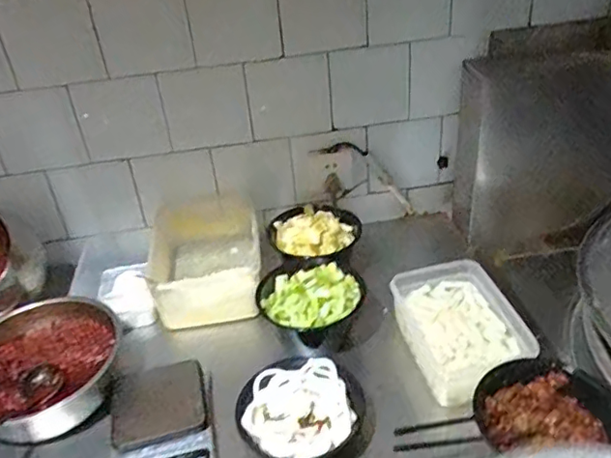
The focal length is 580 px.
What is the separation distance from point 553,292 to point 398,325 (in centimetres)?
41.2

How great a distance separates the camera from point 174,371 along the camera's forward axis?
871mm

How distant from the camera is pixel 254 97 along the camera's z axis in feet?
3.457

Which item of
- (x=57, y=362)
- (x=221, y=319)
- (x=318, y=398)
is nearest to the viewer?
(x=318, y=398)

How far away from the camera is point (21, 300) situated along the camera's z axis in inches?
37.20

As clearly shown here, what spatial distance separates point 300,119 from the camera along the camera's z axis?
1101 millimetres

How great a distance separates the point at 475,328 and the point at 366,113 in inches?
18.43

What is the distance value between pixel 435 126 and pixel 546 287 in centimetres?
39.5

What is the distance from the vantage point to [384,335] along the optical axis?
3.089ft

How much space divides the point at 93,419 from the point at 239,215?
0.467 metres

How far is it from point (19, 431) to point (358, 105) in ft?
2.552

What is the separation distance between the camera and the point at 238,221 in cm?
114.9

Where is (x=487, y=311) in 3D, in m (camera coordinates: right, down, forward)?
(0.284, 0.129, 0.894)

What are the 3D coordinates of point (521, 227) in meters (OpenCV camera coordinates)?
(0.444, -0.003, 1.178)

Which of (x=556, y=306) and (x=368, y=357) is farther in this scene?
(x=556, y=306)

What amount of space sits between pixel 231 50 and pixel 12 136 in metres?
0.458

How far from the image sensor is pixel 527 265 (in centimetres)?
117.8

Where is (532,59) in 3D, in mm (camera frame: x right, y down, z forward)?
(429, -321, 1087)

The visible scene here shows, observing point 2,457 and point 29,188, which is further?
point 29,188

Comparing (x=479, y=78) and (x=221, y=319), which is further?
(x=479, y=78)

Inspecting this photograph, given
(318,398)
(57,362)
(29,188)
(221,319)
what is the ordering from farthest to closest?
1. (29,188)
2. (221,319)
3. (57,362)
4. (318,398)

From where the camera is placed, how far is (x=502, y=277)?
1.189 meters

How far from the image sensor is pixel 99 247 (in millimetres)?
1156
